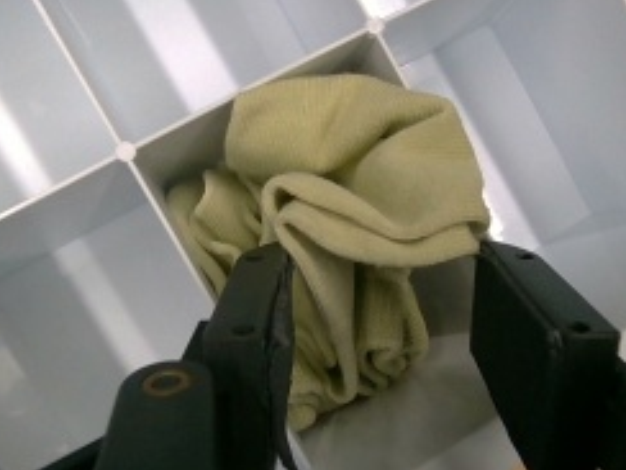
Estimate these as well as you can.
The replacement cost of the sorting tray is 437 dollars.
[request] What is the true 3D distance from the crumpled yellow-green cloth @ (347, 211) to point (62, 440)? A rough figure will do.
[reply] About 0.12 m.
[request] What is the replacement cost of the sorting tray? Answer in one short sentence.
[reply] The sorting tray costs 437 dollars to replace.
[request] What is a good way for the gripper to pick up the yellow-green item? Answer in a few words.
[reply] Pinch a raised fold and lift
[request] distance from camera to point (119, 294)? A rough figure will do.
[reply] About 0.16 m.
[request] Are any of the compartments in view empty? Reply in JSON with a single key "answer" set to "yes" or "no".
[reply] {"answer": "yes"}
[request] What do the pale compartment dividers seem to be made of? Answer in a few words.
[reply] Hard plastic
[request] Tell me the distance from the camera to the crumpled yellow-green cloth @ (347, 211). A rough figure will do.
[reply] About 0.09 m.
